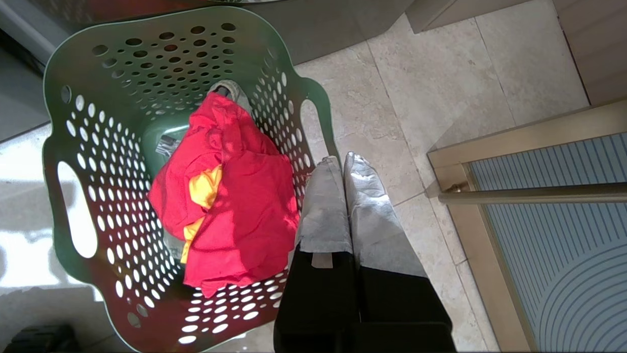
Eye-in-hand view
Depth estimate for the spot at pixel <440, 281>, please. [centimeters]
83.6 cm
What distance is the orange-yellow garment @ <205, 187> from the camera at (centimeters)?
55.4 cm
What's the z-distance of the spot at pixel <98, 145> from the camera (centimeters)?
44.9 cm
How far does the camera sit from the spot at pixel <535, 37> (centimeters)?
100.7 cm
